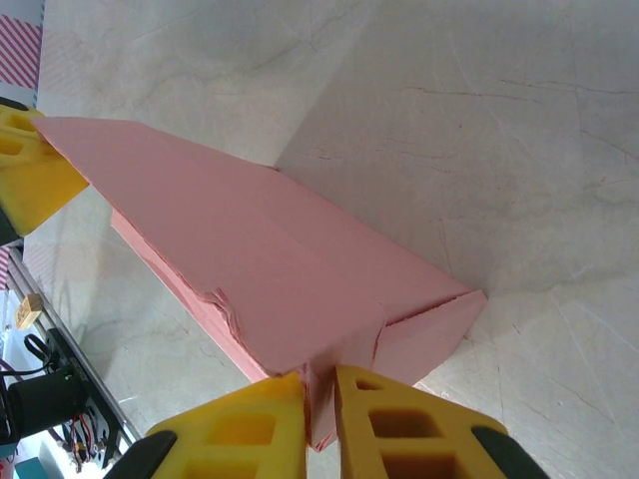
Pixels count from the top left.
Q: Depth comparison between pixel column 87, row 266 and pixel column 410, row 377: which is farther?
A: Pixel column 87, row 266.
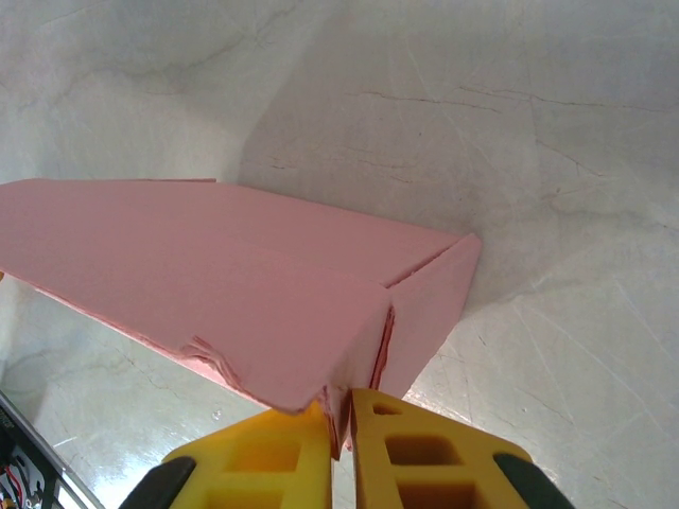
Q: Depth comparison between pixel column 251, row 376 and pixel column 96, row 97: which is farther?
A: Pixel column 96, row 97.
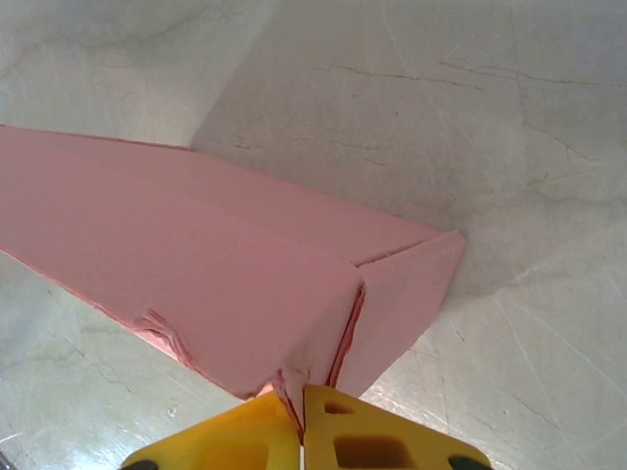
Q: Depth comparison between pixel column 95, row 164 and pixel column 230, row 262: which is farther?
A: Pixel column 95, row 164.
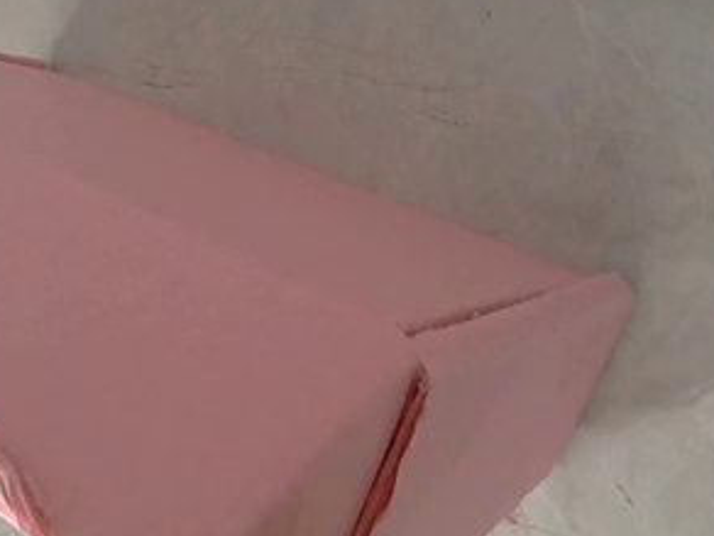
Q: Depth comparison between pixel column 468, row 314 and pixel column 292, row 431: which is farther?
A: Pixel column 468, row 314.
